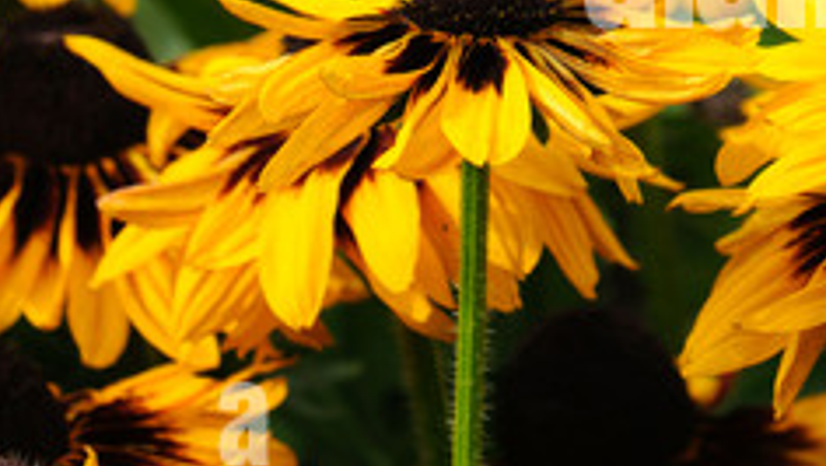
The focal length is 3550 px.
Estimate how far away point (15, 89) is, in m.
0.419
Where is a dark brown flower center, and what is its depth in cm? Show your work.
Location: (589, 404)
Edge pixels: (491, 415), (687, 394)
Size in pixels = √((687 − 491)² + (415 − 394)²) = 197 px
Real size ≈ 2.3 cm
Depth = focal length × real size ÷ size in pixels = 3550 × 2.3 ÷ 197 = 41.4 cm
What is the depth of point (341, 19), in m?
0.367
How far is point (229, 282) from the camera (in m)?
0.379
